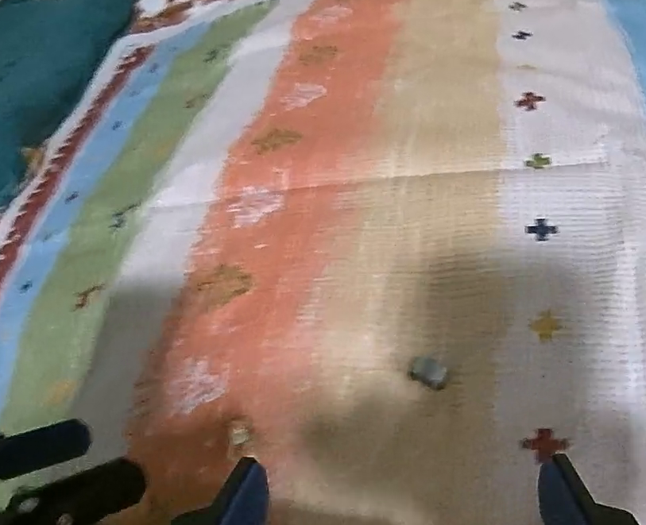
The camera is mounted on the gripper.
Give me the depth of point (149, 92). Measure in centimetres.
57.7 cm.
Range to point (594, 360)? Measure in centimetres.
19.1 cm.
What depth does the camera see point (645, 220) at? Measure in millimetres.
218 mm.
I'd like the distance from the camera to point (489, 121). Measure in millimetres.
309 mm.
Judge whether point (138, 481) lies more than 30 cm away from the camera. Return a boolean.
False
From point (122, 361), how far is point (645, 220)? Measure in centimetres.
33.1 cm.
